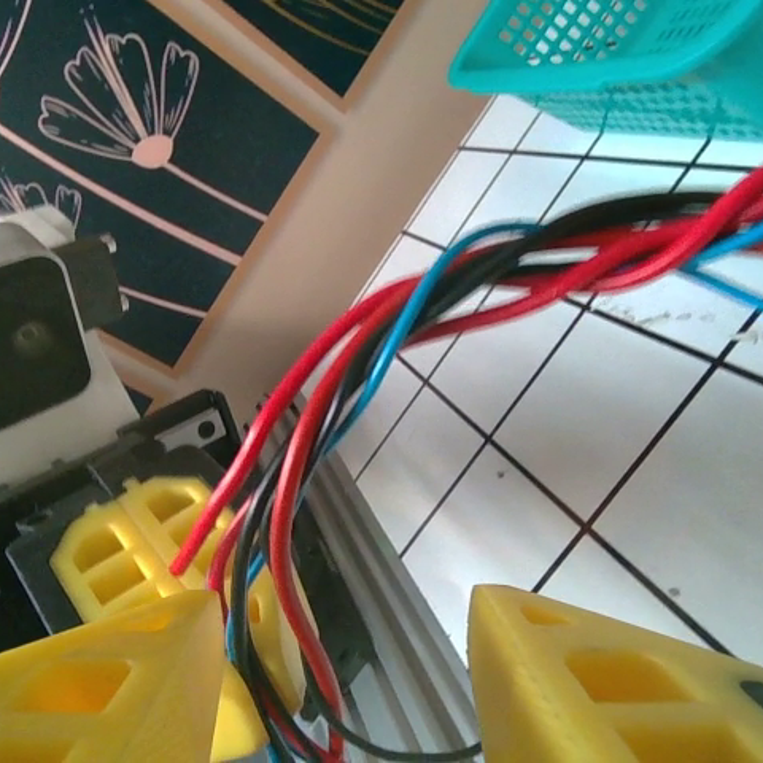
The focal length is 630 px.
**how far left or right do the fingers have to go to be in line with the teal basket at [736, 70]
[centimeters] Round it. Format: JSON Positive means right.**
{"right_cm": 17}

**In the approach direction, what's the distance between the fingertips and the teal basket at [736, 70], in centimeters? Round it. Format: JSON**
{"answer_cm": 23}

